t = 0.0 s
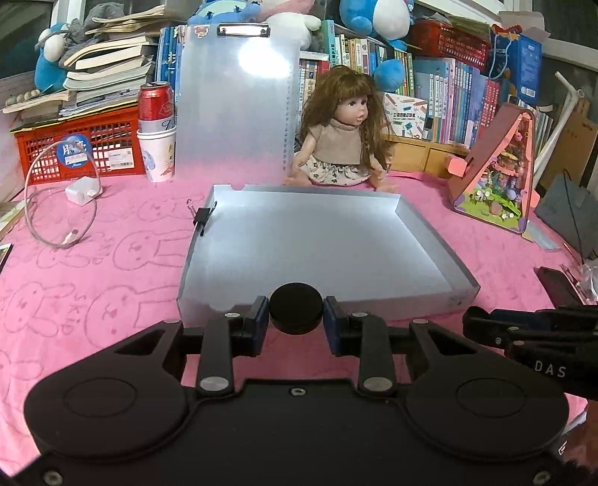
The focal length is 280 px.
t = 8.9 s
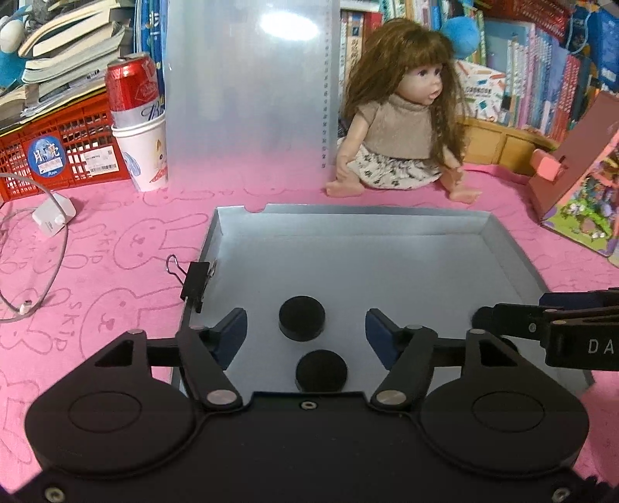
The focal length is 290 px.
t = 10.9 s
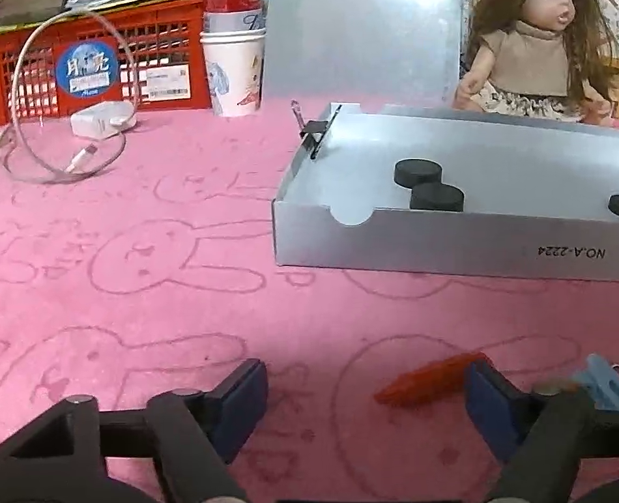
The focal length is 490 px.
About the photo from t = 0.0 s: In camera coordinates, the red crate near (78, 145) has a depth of 17.4 inches.
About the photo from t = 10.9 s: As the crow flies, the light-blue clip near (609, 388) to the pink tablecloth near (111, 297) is 8.7 inches.
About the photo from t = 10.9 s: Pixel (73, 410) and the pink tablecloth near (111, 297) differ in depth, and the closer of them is pixel (73, 410).
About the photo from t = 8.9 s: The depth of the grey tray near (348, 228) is 11.0 inches.
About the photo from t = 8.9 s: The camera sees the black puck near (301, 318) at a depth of 7.9 inches.
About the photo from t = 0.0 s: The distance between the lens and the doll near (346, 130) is 19.2 inches.
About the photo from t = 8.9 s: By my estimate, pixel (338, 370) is 6.7 inches from the camera.
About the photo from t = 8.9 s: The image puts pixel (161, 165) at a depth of 13.4 inches.
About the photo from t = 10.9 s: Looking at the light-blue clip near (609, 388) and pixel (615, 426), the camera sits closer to pixel (615, 426).
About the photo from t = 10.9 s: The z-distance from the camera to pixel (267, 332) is 8.0 inches.
